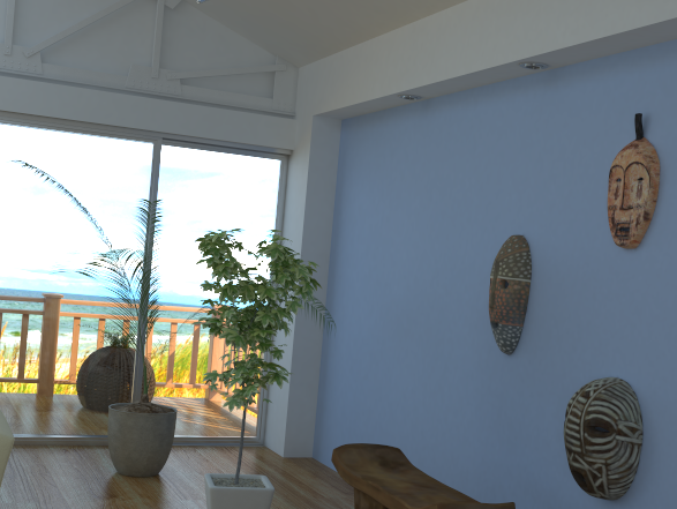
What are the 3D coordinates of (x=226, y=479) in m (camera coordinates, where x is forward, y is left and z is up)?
(4.81, 0.53, -1.06)

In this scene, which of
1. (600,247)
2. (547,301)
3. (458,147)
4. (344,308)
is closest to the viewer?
(600,247)

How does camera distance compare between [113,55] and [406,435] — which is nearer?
[406,435]

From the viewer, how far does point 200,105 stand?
6.60 metres

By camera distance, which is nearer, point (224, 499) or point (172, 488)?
point (224, 499)

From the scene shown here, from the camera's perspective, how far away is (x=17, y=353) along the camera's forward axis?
6.29 meters

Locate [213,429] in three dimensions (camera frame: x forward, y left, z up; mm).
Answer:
(6820, 829, -1170)

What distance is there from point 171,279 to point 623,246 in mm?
3591

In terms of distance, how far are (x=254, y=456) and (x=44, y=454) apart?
4.20ft

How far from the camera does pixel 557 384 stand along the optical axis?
419cm

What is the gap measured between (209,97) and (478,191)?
2.40m

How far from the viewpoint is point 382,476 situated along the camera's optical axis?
4118 mm

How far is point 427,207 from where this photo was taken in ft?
17.8

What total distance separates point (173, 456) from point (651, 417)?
3490 mm

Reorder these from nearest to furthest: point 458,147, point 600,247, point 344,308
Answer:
1. point 600,247
2. point 458,147
3. point 344,308

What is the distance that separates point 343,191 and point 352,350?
3.43 feet

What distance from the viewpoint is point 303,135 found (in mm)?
6702

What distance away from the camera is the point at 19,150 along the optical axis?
6.26m

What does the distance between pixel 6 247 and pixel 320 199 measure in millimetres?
1942

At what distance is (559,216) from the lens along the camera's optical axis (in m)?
4.29

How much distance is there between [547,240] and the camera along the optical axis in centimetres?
436

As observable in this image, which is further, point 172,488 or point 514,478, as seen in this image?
point 172,488

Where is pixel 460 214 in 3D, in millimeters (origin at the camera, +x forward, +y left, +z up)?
(5081, -609, 200)
